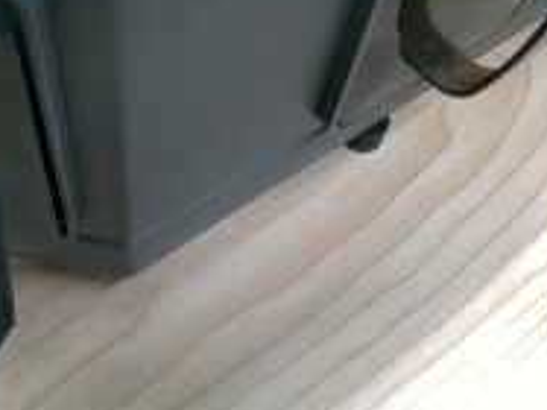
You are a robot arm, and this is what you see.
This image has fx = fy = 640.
The surface at (276,314) — depth? Tell me briefly. -> Its depth is about 22.4 centimeters.
What's the z-distance of the surface at (472,300) from the camera? Tell me briefly. -> Roughly 24.1 centimeters from the viewpoint.
From the camera, how far is the surface at (466,180)? Tell me briefly. -> Looks like 26.7 centimeters.
In terms of distance from the camera, does the surface at (174,338) exceed the surface at (522,74)? Reply YES or NO. -> NO.
Please tell me the depth of the surface at (136,405) as seen from the camera. Tell me briefly. -> The surface at (136,405) sits about 20.1 centimeters away.
What's the depth of the surface at (393,408) in this frame? Tell me briefly. -> It's 21.7 centimeters away.
